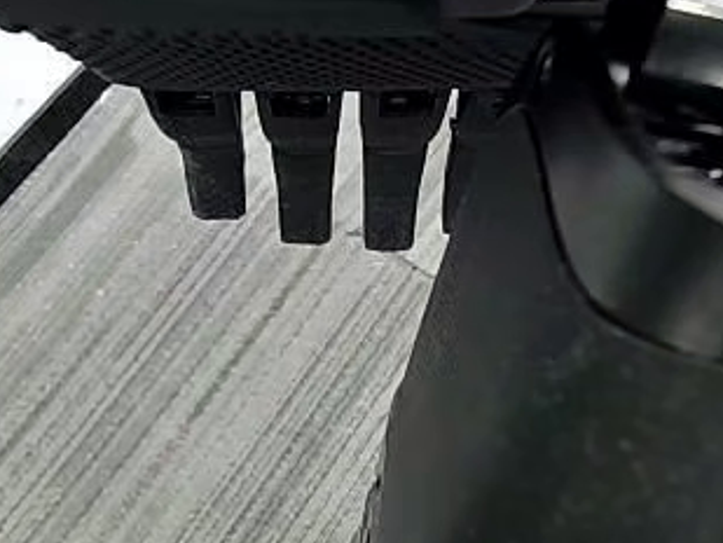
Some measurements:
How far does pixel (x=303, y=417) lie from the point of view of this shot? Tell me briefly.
Pixel (x=303, y=417) sits about 663mm away.
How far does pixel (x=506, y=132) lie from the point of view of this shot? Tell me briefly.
Pixel (x=506, y=132) sits about 69mm away.
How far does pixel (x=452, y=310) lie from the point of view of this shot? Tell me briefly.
Pixel (x=452, y=310) sits about 77mm away.
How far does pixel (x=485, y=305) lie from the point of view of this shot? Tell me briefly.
Pixel (x=485, y=305) sits about 70mm away.
